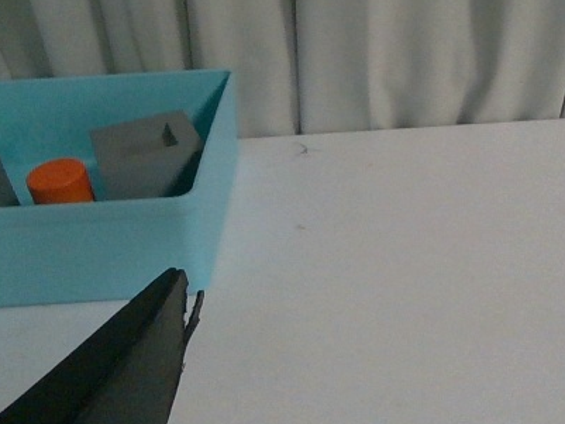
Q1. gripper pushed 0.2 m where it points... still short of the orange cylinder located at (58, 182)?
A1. Yes

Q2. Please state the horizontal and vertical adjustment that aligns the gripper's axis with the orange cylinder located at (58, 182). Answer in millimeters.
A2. 244 left / 184 down

